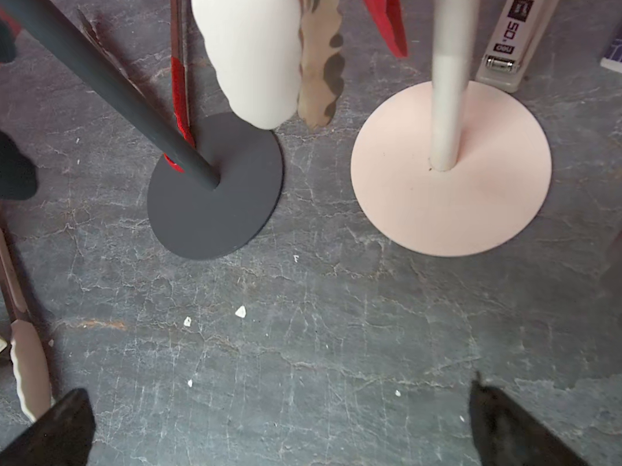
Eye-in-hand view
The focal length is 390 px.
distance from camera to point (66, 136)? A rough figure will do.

Roughly 0.43 m

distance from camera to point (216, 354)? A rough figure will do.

Roughly 0.31 m

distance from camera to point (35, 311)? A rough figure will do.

Roughly 0.37 m

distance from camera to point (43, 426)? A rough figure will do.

Roughly 0.08 m

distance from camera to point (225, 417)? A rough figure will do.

Roughly 0.30 m

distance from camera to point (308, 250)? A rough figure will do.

Roughly 0.32 m

